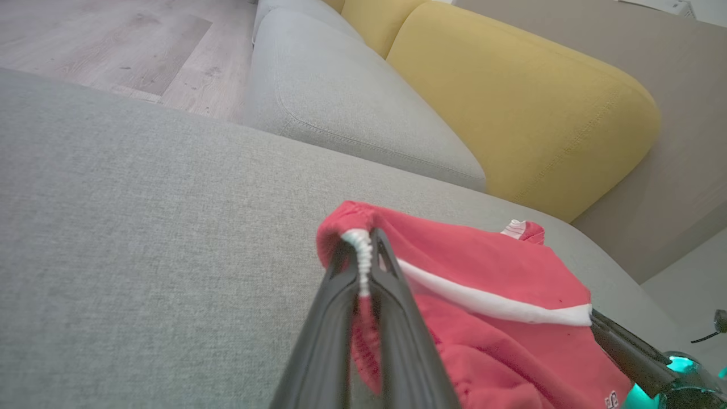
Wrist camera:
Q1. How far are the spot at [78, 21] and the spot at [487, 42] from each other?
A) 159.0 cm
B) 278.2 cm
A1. A) 159.0 cm

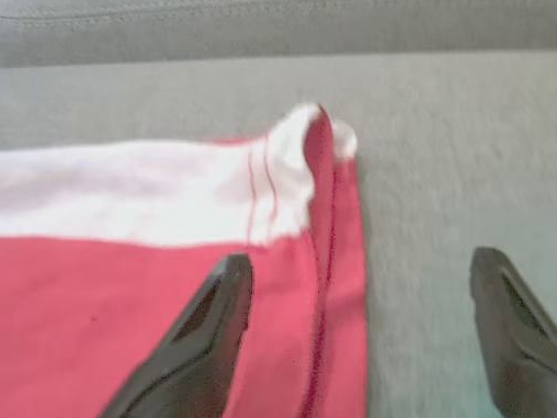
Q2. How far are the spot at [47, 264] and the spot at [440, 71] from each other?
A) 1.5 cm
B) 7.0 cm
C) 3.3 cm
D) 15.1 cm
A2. D) 15.1 cm

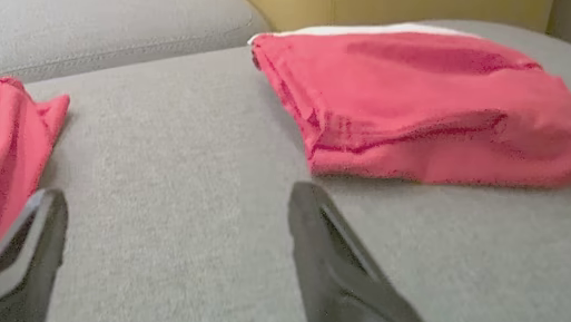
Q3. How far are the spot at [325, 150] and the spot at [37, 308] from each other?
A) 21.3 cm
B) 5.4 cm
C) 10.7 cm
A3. A) 21.3 cm

